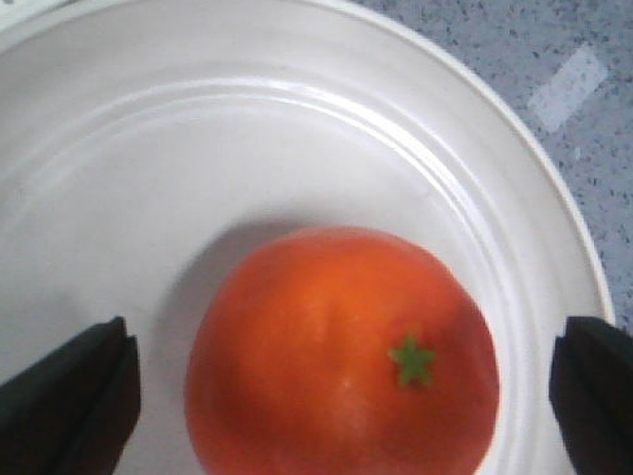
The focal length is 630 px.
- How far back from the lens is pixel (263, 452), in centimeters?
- 12.3 cm
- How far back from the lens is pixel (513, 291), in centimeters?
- 19.8 cm
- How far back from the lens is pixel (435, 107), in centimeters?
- 18.3 cm
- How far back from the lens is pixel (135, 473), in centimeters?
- 16.0 cm
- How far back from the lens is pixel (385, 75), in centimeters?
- 17.8 cm
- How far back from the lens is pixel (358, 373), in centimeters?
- 12.3 cm
